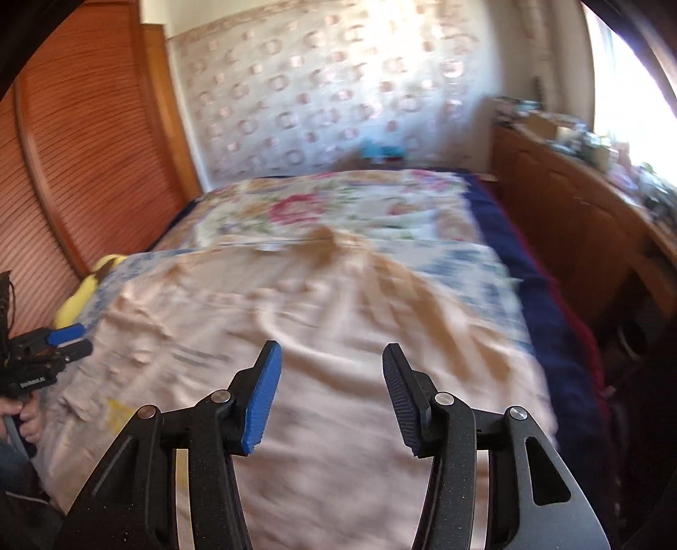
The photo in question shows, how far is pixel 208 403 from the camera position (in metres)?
0.069

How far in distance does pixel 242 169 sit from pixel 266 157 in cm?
25.3

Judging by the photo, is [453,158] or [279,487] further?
[453,158]

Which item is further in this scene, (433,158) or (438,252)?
(433,158)

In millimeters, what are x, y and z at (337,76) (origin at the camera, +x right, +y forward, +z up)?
(42, 1426, 1439)

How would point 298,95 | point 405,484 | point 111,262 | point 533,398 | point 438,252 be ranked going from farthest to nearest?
point 298,95 → point 111,262 → point 438,252 → point 533,398 → point 405,484

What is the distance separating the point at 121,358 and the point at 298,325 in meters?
0.233

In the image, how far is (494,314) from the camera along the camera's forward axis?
22.0 cm

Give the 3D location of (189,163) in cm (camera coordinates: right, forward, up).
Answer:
(-122.9, 186.7, 101.5)

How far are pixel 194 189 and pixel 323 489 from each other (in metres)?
2.396

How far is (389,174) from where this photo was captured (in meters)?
1.207

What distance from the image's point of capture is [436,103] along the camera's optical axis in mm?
1430

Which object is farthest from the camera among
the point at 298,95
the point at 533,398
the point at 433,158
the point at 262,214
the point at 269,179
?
the point at 433,158

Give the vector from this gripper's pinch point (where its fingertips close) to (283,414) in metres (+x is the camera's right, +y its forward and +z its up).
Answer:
(-0.036, 0.046, -0.064)

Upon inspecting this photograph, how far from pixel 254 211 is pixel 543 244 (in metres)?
1.566

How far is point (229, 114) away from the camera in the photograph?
5.405 ft

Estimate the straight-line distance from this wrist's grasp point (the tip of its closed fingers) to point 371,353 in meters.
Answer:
0.087

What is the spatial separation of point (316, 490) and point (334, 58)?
6.787 ft

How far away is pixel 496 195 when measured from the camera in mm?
1670

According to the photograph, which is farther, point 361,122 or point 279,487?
point 361,122

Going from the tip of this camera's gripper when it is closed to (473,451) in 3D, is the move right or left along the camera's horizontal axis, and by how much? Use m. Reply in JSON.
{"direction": "right", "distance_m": 0.035}

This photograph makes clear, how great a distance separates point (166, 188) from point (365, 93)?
144.8 centimetres

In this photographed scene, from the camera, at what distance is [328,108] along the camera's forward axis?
5.242ft

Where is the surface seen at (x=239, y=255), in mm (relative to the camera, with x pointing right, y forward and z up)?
(-126, 345, 34)

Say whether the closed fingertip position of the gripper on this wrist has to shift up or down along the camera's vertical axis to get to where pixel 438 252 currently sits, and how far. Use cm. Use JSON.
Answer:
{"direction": "up", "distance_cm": 7.0}

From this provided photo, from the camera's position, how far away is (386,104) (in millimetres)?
1534

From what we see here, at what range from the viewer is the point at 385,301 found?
24.3 cm
